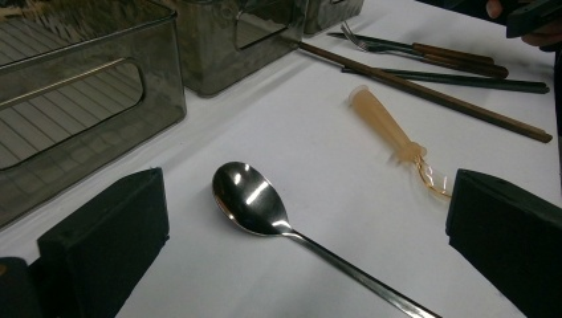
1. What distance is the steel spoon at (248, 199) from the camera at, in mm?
approx. 163 mm
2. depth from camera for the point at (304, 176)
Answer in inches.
approx. 7.8 in
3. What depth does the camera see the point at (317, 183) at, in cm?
approx. 19.5 cm
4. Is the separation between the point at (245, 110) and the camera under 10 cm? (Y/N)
N
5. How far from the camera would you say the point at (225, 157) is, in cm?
approx. 20.1 cm
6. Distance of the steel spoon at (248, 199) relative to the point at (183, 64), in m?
approx. 0.134 m
